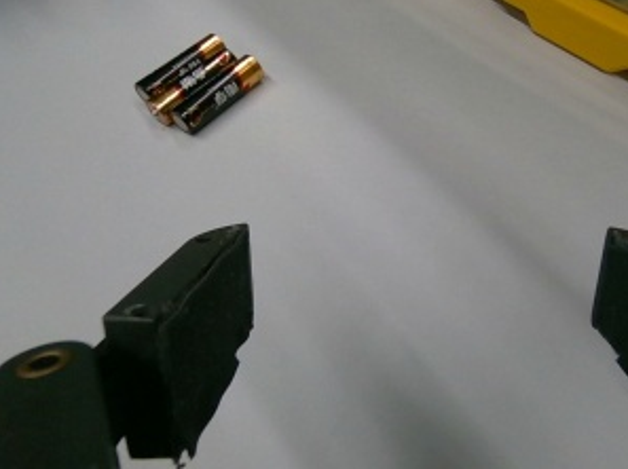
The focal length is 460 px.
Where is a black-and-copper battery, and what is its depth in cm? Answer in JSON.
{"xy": [218, 94], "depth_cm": 22.1}
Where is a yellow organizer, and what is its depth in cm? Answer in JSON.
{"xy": [588, 15], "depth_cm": 22.6}
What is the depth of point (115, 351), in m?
0.06
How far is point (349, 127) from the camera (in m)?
0.22
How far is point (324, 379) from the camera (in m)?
0.15
